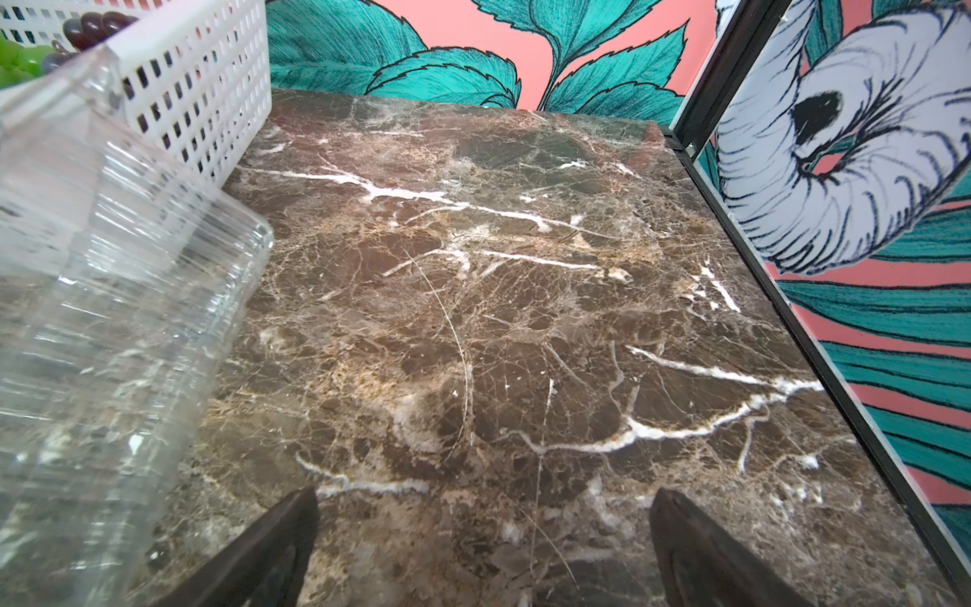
the white basket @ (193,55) left-right offset from the fingertips (cm; count left as positive) ... +15
jaw tips to the white basket forward along the gripper's axis (cm) ... 14
gripper-frame up/down to the white basket (cm; positive means down) ... -12
